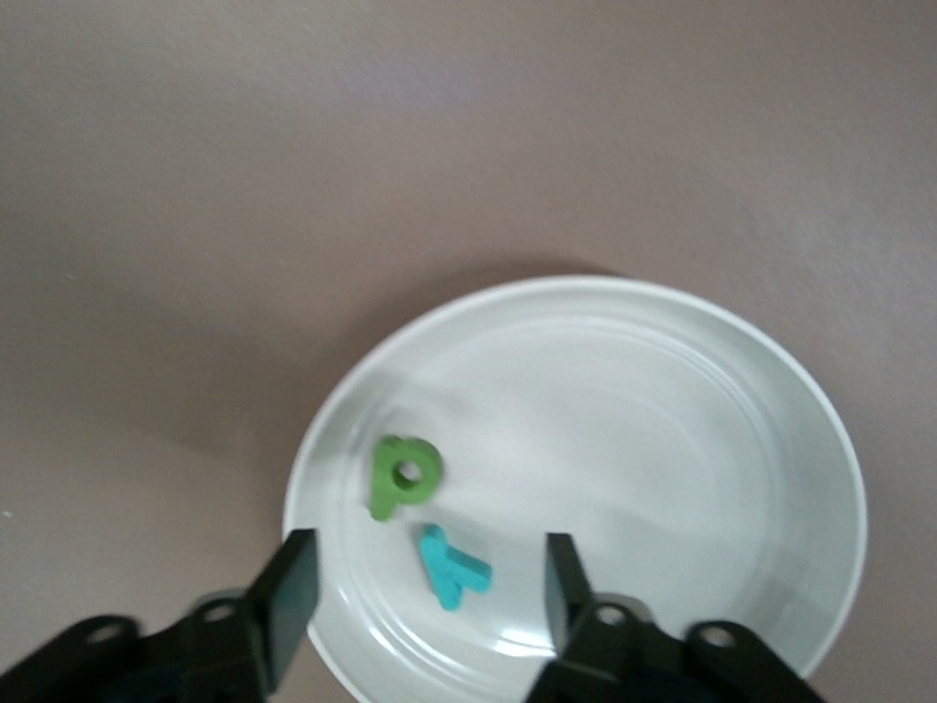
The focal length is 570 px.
From the current fingertip position, the beige plate seen at column 703, row 441 is reached by moving 94 mm to the right, 24 mm up and 40 mm forward.
